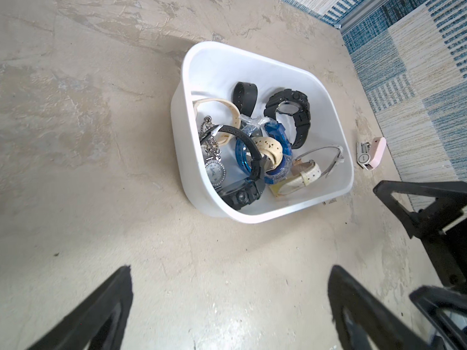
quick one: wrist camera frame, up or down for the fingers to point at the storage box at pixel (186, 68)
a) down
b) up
b

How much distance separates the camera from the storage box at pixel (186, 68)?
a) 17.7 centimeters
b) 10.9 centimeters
a

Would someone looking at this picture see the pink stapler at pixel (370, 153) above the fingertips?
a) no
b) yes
b

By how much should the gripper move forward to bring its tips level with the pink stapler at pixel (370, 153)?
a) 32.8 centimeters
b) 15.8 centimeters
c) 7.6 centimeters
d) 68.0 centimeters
a

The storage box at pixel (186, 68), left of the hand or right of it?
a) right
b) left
b

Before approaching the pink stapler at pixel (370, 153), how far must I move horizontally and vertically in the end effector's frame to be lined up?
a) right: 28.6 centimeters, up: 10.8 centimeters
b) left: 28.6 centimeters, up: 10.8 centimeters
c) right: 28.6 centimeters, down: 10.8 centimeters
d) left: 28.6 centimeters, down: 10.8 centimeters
c

